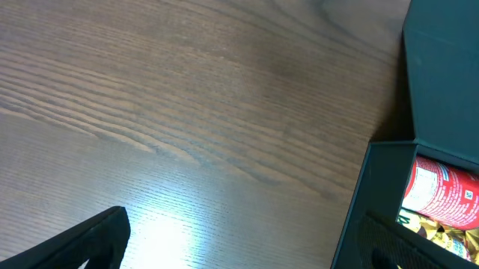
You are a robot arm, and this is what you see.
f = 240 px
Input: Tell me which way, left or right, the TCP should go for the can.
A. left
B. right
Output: B
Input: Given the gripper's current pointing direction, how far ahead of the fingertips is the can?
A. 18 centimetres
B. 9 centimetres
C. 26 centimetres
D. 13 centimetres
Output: D
